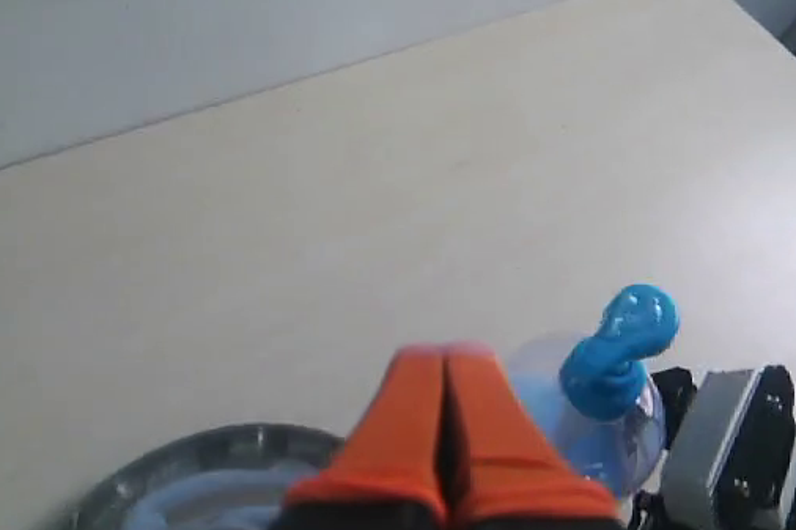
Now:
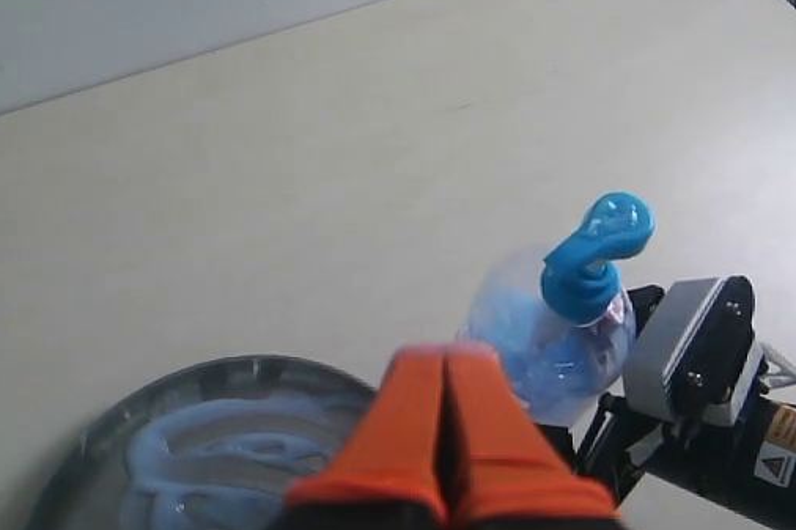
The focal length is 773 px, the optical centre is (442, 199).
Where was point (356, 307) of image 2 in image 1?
[362, 370]
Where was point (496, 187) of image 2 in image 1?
[505, 244]
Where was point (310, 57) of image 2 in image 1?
[317, 110]
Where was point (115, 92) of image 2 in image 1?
[118, 145]
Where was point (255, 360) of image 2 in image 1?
[260, 429]
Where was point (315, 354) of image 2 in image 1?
[319, 421]
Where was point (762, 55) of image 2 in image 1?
[770, 110]
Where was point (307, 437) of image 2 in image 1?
hidden
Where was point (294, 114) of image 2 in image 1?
[301, 168]
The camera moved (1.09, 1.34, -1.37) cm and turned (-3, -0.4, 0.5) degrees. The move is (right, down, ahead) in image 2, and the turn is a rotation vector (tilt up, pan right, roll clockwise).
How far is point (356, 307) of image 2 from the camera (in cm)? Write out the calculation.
In image 1: (362, 370)
Lens distortion: small
Corrected for the turn = (362, 370) rotated by (3, 0.4, -0.5) degrees = (370, 329)
Parallax in y = 329 - 307 = 22 px
Pixels from centre = 329 - 199 = 130 px
Depth = (focal length * move down - pixels from centre * move ahead) / parallax = (773 * 1.34 - 130 * (-1.37)) / 22 = (1035.82 - (-178.1)) / 22 = 1213.92 / 22 = 55.2 cm
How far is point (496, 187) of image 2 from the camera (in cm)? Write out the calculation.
In image 1: (505, 244)
Lens distortion: small
Corrected for the turn = (505, 244) rotated by (3, 0.4, -0.5) degrees = (511, 203)
Parallax in y = 203 - 187 = 16 px
Pixels from centre = 203 - 199 = 4 px
Depth = (focal length * move down - pixels from centre * move ahead) / parallax = (773 * 1.34 - 4 * (-1.37)) / 16 = (1035.82 - (-5.48)) / 16 = 1041.3 / 16 = 65.1 cm
